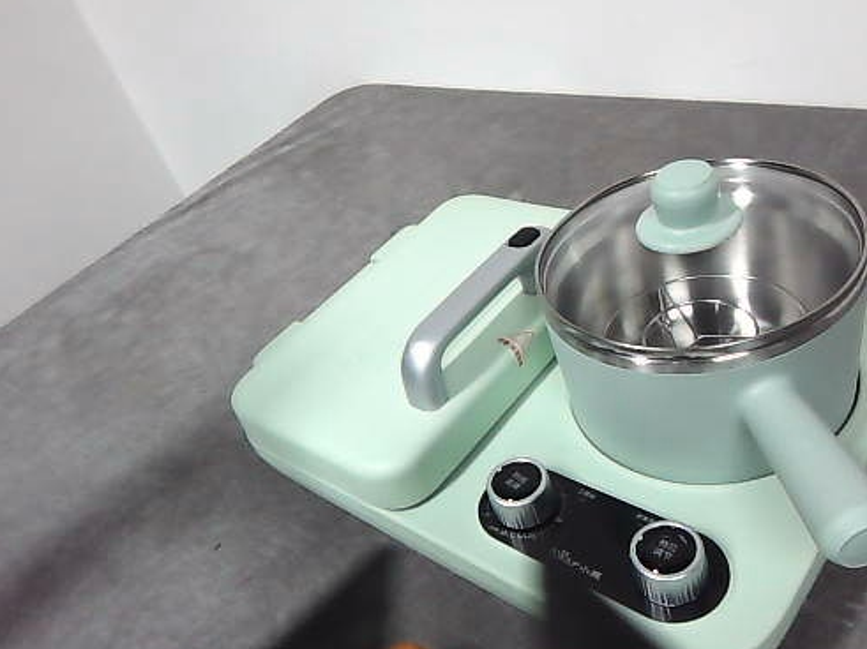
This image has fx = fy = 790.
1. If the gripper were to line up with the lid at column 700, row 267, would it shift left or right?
right
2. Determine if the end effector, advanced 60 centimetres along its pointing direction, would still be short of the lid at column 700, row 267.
no
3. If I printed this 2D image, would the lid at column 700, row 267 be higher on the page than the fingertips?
yes
